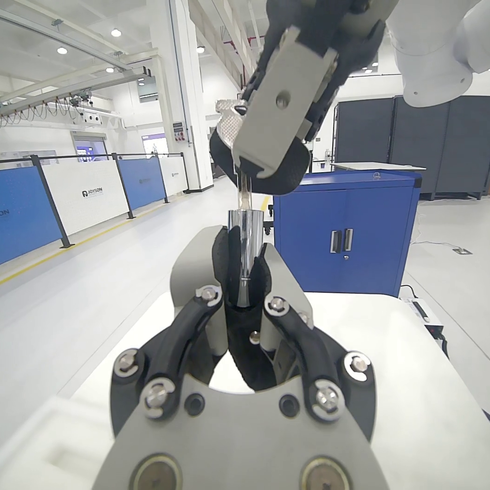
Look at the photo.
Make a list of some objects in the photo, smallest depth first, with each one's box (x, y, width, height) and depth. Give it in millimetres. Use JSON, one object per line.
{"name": "blue metal cabinet", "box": [274, 171, 147, 125], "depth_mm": 1002}
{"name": "dark gray partition", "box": [389, 97, 60, 96], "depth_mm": 3156}
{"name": "white barrier panel", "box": [42, 160, 87, 75], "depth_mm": 3248}
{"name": "dark gray partition", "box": [334, 98, 59, 64], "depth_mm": 3313}
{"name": "blue barrier panel", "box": [117, 156, 49, 54], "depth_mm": 4525}
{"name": "white barrier panel", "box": [159, 155, 29, 41], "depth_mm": 5633}

